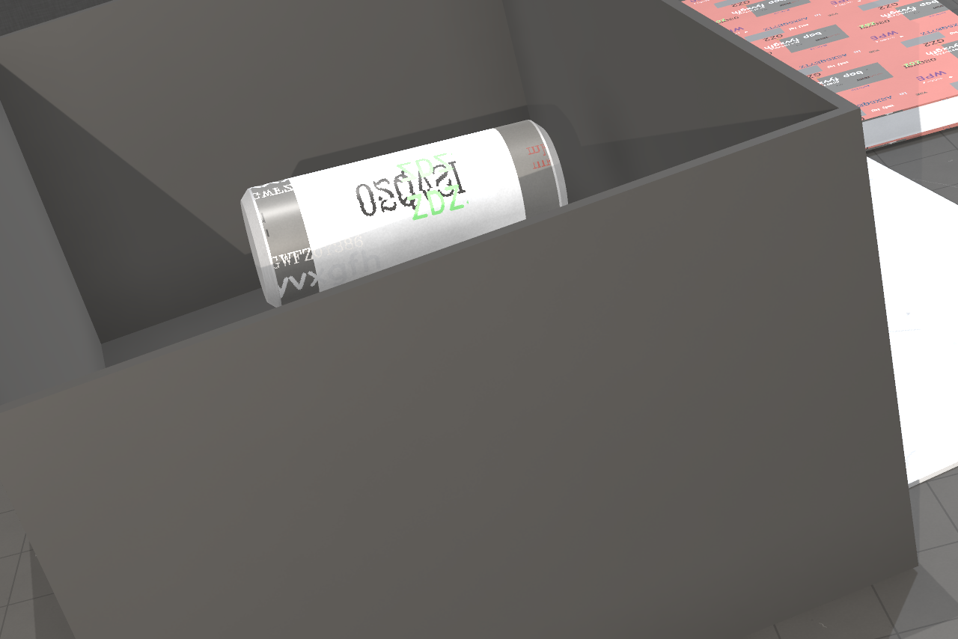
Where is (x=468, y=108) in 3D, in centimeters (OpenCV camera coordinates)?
(-0.6, -11.1, 82.1)

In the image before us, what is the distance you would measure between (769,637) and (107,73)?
16.90 inches

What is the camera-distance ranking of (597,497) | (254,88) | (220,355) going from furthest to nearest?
1. (254,88)
2. (597,497)
3. (220,355)

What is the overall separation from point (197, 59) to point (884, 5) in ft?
1.353

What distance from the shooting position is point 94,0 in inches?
163.95

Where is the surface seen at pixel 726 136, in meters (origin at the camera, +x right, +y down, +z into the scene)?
(0.087, -0.064, 0.552)

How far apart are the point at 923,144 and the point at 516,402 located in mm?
424

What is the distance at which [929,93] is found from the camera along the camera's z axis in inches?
31.78

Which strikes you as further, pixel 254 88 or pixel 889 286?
pixel 254 88

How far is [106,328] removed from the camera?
32.06 inches

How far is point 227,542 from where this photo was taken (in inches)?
17.66

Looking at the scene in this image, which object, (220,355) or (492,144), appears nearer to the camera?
(220,355)

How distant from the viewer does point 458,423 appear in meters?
0.454

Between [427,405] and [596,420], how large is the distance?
0.175 ft

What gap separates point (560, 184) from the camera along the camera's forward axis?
2.188ft

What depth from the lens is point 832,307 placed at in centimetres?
47.6

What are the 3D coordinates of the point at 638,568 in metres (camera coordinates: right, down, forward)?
(0.050, 0.079, 0.496)

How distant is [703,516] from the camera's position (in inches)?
19.48

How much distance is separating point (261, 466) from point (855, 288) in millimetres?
186

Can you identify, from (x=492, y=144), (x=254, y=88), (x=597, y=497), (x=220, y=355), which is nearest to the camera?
(x=220, y=355)

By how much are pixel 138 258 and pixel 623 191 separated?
0.423m

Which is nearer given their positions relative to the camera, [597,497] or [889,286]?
[597,497]

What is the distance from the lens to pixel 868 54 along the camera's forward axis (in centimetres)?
86.9
